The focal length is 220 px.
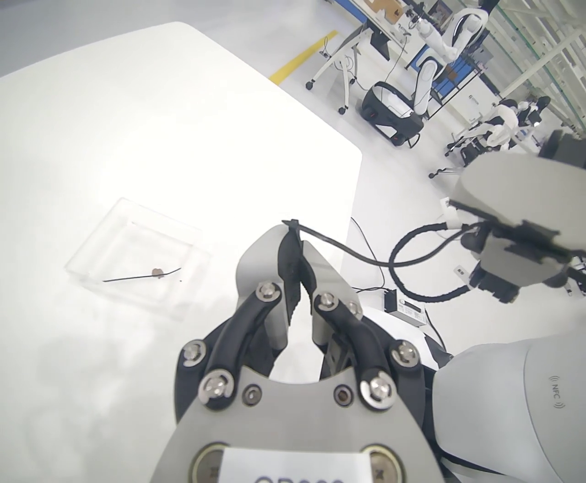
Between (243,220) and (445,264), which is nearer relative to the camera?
(243,220)

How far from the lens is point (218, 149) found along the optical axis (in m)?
0.39

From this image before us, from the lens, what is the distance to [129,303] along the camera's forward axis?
22.8cm

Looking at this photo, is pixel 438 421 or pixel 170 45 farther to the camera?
pixel 170 45

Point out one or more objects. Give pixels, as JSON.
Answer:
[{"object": "clear tray", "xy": [159, 218]}, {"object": "black zip tie", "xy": [330, 242]}]

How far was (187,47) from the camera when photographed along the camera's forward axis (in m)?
0.47

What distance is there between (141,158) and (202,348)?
1.127 feet

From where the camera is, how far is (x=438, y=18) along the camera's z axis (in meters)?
3.57

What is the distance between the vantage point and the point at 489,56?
3847mm

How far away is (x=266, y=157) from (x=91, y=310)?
0.36 m

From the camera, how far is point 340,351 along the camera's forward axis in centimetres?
7.9

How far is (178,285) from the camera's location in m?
0.26

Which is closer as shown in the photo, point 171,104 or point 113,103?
point 113,103

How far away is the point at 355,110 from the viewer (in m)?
2.45

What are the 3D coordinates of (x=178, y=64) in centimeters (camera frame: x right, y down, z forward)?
(-25.0, -36.8, 43.3)

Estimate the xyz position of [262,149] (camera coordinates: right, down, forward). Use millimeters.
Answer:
(-73, -188, 446)

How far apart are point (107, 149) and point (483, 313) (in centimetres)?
259.8

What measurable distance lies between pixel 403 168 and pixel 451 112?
3630 mm
